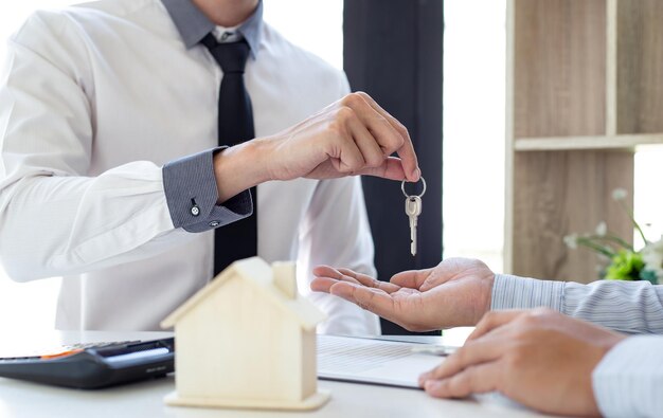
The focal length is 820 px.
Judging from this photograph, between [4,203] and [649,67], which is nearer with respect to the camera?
[4,203]

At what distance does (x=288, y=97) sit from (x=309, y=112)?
69 mm

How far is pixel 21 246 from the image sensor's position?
157 cm

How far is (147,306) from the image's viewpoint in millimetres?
1777

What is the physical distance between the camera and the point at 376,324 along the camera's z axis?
2084 millimetres

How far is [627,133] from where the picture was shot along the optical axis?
2.09 m

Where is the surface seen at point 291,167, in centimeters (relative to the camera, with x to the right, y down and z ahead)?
(-6, -7, 131)

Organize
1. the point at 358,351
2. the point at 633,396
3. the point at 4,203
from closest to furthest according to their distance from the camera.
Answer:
the point at 633,396
the point at 358,351
the point at 4,203

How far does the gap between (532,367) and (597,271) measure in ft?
5.09

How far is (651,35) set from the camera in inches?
83.7

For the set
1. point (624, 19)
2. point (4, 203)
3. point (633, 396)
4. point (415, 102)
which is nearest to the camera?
point (633, 396)

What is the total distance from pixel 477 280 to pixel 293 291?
1.82 ft

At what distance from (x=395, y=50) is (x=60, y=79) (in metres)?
1.12

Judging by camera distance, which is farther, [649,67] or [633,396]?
[649,67]

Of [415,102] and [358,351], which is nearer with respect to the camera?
[358,351]

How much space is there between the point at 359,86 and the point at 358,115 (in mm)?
1285

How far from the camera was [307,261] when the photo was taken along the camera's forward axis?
2.15 metres

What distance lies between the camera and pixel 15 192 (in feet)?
5.10

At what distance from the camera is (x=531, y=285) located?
1.29 meters

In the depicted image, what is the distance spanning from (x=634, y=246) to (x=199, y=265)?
4.16ft

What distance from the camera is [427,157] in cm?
250

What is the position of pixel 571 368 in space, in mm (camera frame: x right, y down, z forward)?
(226, 151, 769)

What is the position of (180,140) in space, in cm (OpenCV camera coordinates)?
(-34, -15, 182)
